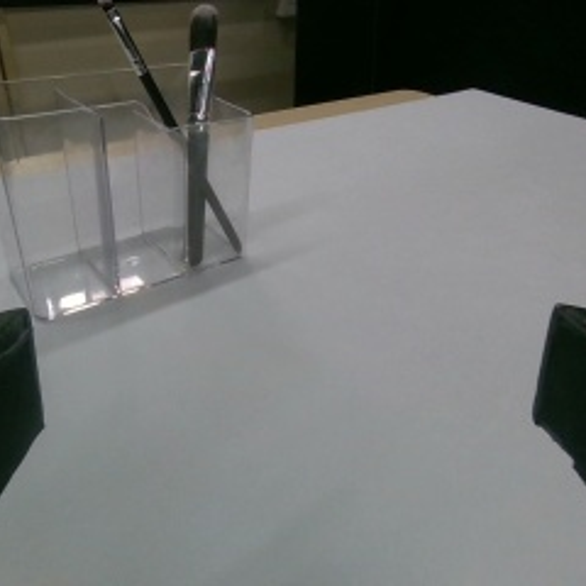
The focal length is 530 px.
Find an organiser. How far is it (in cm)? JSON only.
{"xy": [91, 177], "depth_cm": 23.7}
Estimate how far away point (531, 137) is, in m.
0.53
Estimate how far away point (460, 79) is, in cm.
122.2
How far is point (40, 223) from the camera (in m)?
0.24
